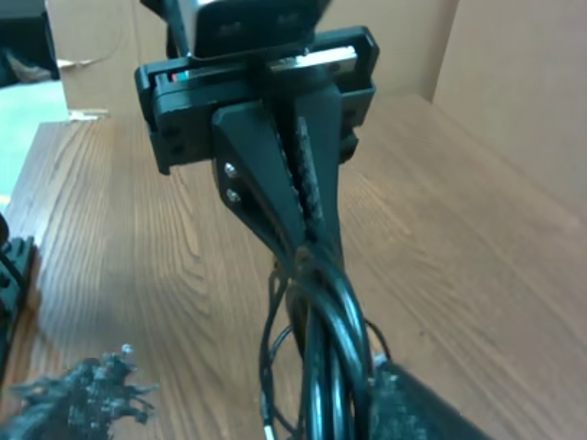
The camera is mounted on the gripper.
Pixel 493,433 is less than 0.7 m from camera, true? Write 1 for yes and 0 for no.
1
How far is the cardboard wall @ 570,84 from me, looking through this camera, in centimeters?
About 72.0 cm
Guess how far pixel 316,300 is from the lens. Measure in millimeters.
About 123 mm
